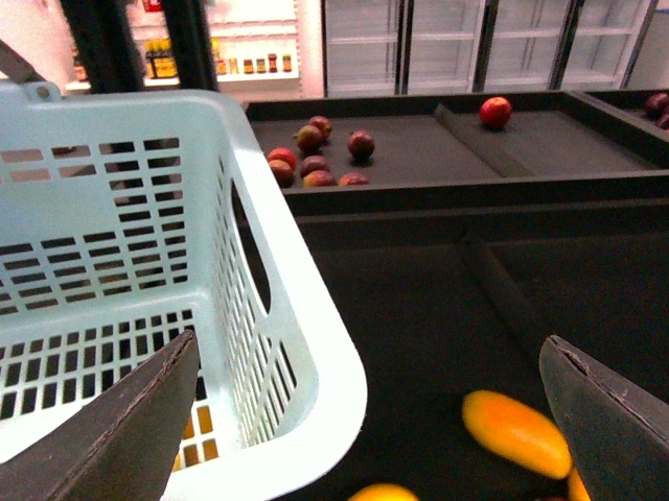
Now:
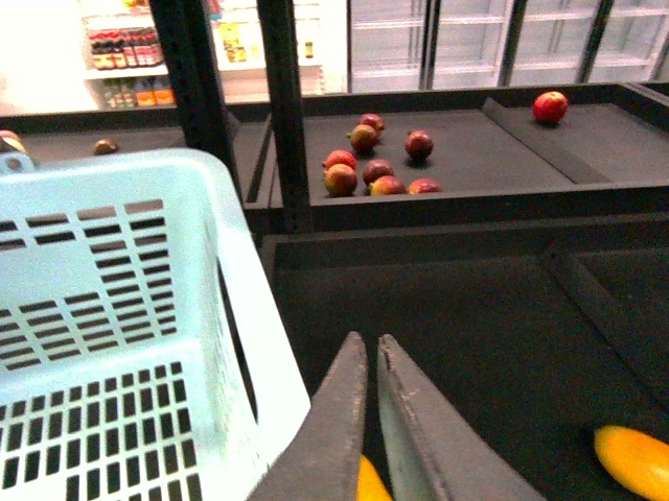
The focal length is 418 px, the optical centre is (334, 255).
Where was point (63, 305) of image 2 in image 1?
[81, 243]
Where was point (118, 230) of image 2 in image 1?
[136, 167]
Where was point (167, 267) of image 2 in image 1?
[181, 209]
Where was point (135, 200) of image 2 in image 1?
[153, 137]
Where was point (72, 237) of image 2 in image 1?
[93, 171]
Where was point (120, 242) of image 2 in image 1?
[138, 180]
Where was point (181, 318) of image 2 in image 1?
[192, 266]
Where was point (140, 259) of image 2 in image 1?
[156, 199]
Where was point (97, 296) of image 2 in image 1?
[114, 236]
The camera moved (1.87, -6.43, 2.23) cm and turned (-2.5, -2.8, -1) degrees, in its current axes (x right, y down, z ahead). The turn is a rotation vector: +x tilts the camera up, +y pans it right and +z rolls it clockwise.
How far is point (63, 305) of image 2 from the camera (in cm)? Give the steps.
Match in image 1: (81, 243)
Lens distortion: small
Corrected for the turn = (81, 243) rotated by (2.5, 2.8, 1) degrees = (108, 221)
Shift in y = 221 - 305 = -84 px
Pixels from centre = 221 - 255 = -34 px
Depth = (focal length · move down - pixels from centre · move ahead) / shift = (418 · (-6.43) - (-34) · 2.23) / (-84) = (-2687.74 - (-75.82)) / (-84) = -2611.92 / (-84) = 31.1 cm
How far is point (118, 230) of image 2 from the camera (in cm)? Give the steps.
Match in image 1: (136, 167)
Lens distortion: small
Corrected for the turn = (136, 167) rotated by (2.5, 2.8, 1) degrees = (160, 147)
Shift in y = 147 - 230 = -83 px
Pixels from centre = 147 - 255 = -108 px
Depth = (focal length · move down - pixels from centre · move ahead) / shift = (418 · (-6.43) - (-108) · 2.23) / (-83) = (-2687.74 - (-240.84)) / (-83) = -2446.9 / (-83) = 29.5 cm
